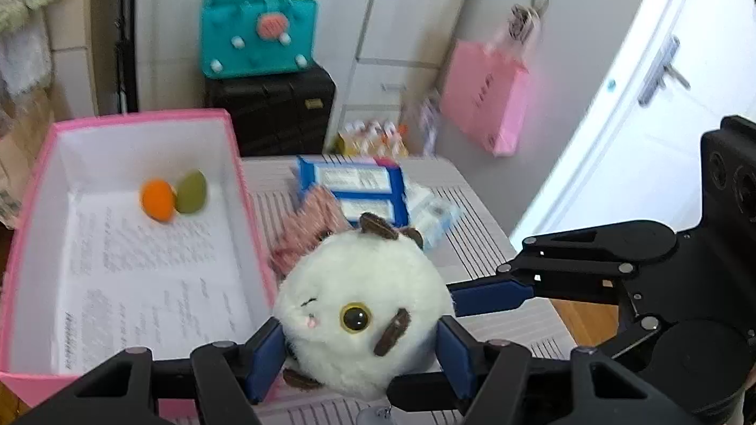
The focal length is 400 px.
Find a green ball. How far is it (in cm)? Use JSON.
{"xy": [192, 192], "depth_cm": 41.4}
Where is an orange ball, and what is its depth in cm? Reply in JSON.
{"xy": [159, 201], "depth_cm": 39.9}
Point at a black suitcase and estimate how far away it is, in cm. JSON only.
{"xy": [271, 111], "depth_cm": 100.6}
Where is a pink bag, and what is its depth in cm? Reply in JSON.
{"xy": [485, 101], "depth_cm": 108.8}
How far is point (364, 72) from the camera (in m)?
1.290
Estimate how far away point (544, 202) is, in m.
1.052
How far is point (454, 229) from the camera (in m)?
0.532
